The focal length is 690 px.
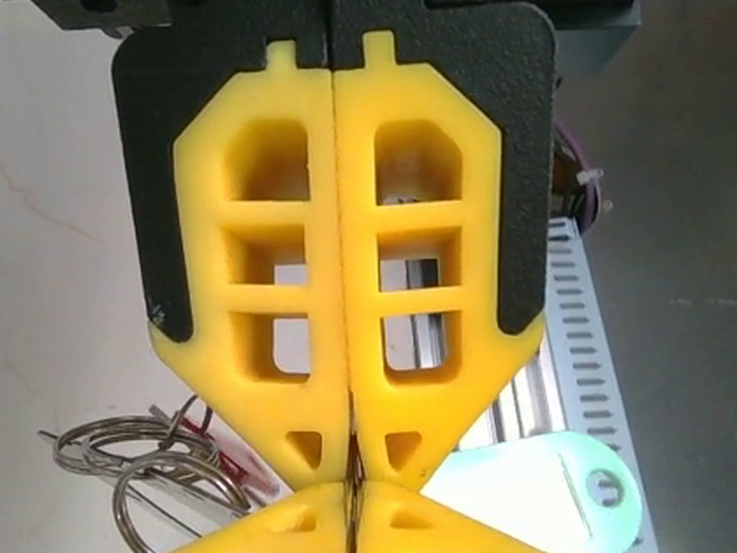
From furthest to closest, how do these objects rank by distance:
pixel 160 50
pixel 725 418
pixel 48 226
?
pixel 48 226 → pixel 725 418 → pixel 160 50

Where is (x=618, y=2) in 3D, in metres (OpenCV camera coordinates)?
(0.042, -0.046, 0.117)

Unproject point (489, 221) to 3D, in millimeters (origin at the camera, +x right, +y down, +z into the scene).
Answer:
(14, -7, 84)

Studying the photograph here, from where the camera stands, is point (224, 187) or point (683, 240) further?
point (683, 240)

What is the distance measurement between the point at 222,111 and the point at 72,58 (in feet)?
1.83

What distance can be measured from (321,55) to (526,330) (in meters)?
0.04

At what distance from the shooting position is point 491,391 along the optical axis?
91 mm

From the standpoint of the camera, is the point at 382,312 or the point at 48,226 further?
the point at 48,226

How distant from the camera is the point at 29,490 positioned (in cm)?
40.0

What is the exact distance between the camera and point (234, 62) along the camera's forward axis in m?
0.08

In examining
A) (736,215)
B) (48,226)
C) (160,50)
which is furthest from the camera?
(736,215)

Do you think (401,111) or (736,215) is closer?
(401,111)

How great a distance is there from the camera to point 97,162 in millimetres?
515

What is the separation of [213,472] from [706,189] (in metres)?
0.42

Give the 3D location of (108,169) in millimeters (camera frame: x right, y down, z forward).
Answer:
(-196, -80, 512)

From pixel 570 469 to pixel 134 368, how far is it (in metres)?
0.37

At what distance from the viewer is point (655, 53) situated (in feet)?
1.99

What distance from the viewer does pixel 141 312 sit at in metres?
0.46

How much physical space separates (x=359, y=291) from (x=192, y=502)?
35.7 centimetres

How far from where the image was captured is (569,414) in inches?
17.44

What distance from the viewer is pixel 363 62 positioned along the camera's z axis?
0.256 ft

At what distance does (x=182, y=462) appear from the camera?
40.4 centimetres

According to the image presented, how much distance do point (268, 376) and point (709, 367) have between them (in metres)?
0.45
